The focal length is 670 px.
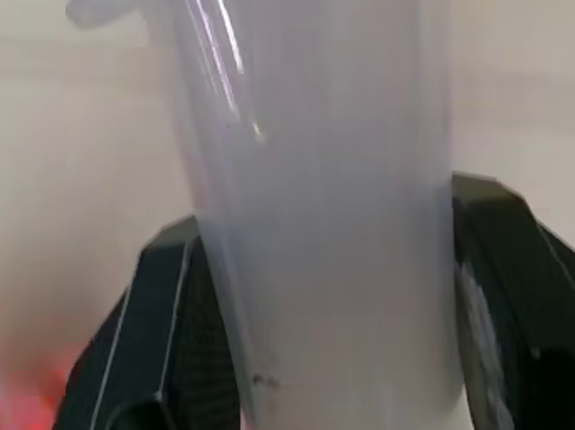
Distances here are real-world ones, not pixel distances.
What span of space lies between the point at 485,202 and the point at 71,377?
0.154 ft

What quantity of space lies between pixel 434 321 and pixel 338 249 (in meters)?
0.015

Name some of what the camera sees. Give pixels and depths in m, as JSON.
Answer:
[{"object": "syringe", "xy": [315, 251], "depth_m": 0.076}]

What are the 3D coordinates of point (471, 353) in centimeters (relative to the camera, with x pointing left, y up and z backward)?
(-2.0, -1.5, -7.5)

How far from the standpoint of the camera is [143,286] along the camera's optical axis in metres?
0.069

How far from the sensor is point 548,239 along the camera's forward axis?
0.069 meters

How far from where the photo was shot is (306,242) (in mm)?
76

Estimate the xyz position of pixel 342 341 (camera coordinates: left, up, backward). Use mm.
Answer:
(-6, -15, -80)

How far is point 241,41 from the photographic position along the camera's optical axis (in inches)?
2.89

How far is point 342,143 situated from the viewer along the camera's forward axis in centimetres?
7.3

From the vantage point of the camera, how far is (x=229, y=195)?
7.7cm

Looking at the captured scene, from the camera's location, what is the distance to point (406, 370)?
82 mm

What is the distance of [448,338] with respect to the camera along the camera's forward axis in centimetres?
8.2
